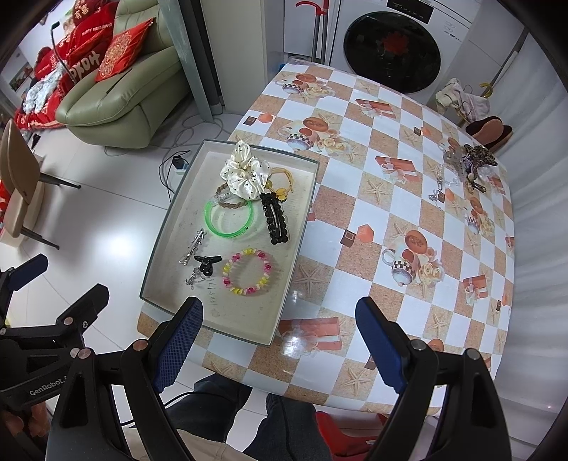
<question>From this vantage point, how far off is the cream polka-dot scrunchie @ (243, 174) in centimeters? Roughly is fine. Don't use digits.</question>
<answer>Thirty-two centimetres</answer>
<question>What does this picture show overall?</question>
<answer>A top-down view of a table with a patterned cover, holding a tray of hair accessories and bracelets, with black robotic grippers in front and a washing machine and green armchair in the background.</answer>
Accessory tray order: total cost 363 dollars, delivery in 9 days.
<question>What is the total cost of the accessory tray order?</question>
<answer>The total cost is 363 dollars.</answer>
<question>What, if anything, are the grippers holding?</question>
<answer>The grippers are not holding anything.</answer>
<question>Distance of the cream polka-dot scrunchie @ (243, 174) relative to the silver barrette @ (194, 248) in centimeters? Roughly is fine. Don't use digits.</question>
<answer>Fourteen centimetres</answer>
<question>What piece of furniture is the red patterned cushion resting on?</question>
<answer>A green armchair</answer>
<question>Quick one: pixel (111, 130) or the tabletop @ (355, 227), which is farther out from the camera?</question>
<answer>Pixel (111, 130)</answer>
